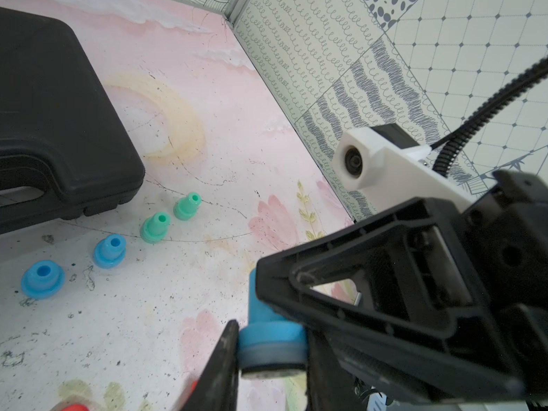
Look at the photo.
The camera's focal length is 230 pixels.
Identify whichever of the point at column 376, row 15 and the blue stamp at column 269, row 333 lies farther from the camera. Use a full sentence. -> Checking the point at column 376, row 15 against the blue stamp at column 269, row 333, the farther from the camera turns out to be the point at column 376, row 15.
